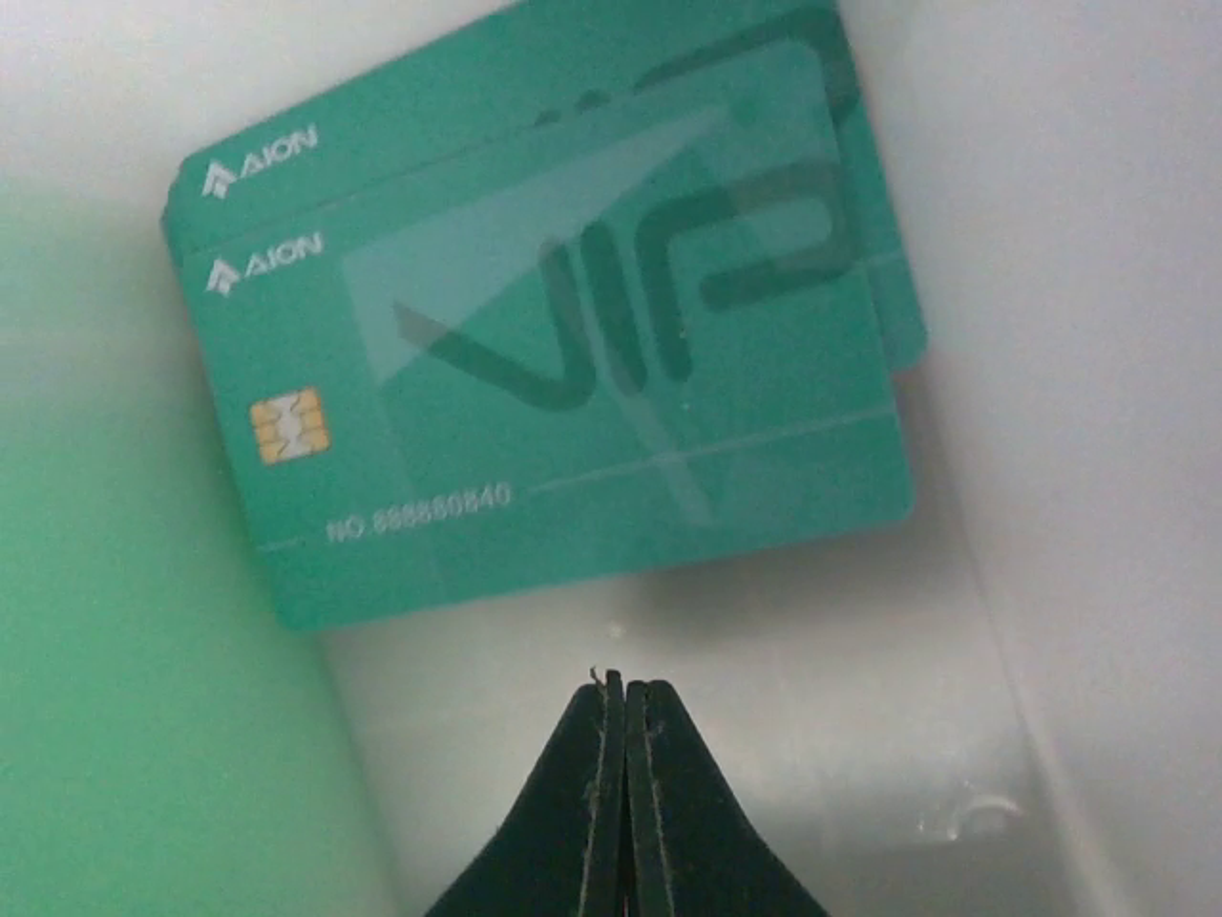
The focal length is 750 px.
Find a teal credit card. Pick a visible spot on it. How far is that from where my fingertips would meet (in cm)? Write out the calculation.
Where the fingertips would meet: pixel (625, 721), depth ~ 9.6 cm
Teal credit card: pixel (575, 352), depth ~ 9.0 cm
Ahead = object depth - fingertip depth = 9.0 - 9.6 = -0.6 cm
Right of the fingertips ~ -0.6 cm
Down from the fingertips ~ -4.6 cm
Distance = sqrt(ahead**2 + right**2 + down**2) = sqrt((-0.6)**2 + (-0.6)**2 + (-4.6)**2) = 4.7 cm
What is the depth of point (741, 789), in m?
0.11
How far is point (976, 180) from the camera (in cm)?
9.1
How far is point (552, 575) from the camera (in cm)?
9.7
